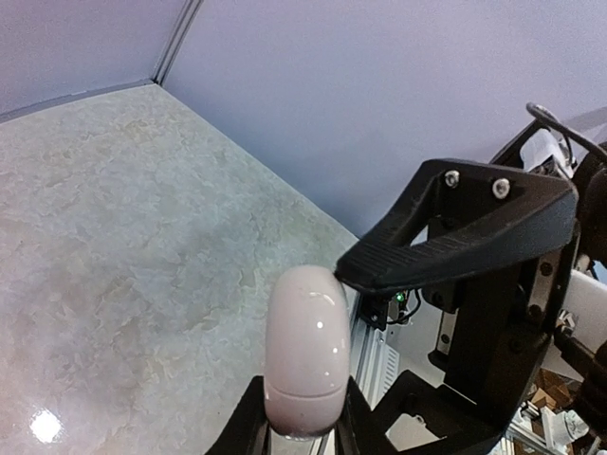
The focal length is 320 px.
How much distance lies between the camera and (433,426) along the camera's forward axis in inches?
5.13

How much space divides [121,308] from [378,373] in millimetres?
419

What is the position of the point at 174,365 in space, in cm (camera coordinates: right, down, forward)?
(-14.8, 16.7, 33.5)

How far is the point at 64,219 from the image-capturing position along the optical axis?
364 mm

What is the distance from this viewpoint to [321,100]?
719 mm

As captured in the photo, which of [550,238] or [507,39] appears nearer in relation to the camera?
[550,238]

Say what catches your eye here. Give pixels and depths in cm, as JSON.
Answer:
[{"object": "glossy pinkish-white oval charging case", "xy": [305, 346], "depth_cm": 6.6}]

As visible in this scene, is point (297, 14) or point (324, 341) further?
point (297, 14)

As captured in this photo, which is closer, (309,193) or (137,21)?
(137,21)

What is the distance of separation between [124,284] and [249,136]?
0.551 meters

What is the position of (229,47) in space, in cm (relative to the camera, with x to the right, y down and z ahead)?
(-18.1, -44.4, 72.2)

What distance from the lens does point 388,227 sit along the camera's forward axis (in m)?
0.095

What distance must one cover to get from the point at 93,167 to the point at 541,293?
574 millimetres

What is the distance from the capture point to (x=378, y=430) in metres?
0.063

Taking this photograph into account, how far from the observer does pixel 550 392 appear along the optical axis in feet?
6.617

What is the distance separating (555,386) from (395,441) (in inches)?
118.98

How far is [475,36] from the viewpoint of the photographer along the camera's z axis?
543mm

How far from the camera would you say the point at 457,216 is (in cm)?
11.1
